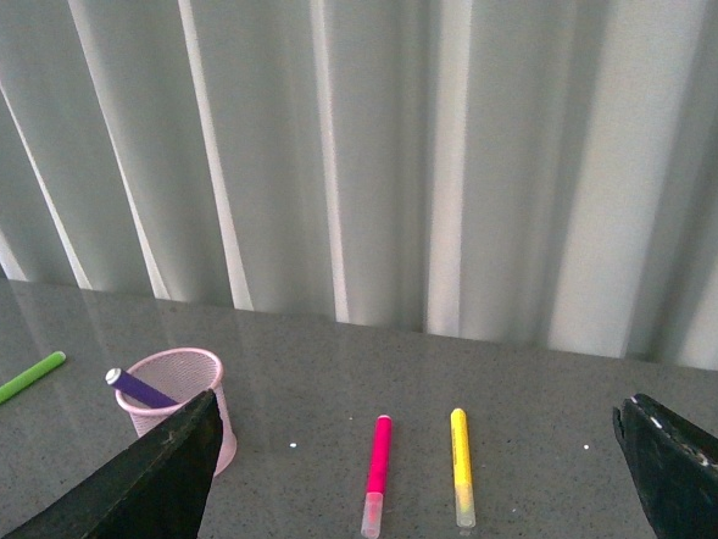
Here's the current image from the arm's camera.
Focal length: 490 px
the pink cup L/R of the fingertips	Left
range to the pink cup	0.48 meters
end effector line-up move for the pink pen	Left: 0.00 meters and down: 0.29 meters
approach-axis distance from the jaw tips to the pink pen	0.26 meters
